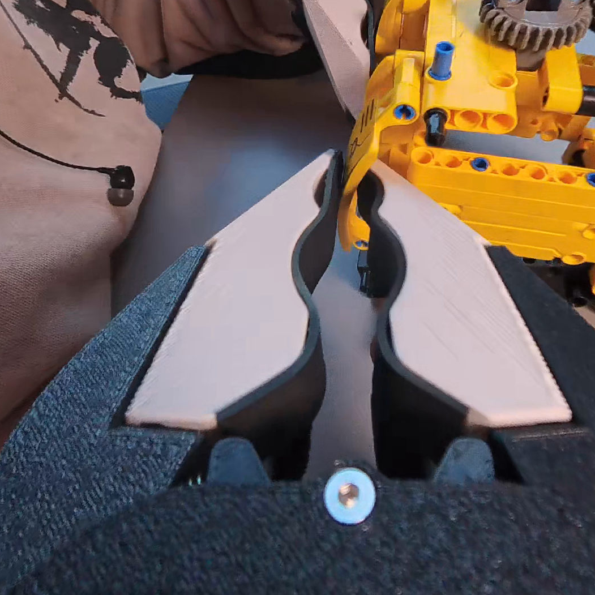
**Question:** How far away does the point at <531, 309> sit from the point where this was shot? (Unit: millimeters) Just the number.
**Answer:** 78

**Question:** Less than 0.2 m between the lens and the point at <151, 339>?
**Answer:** Yes

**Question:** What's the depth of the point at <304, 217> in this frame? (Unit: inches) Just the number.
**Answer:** 4.0

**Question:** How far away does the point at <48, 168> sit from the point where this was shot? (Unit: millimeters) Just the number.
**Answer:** 253

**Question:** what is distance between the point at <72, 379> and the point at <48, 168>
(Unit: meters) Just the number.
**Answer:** 0.217

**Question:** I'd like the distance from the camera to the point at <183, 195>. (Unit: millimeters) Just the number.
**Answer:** 292

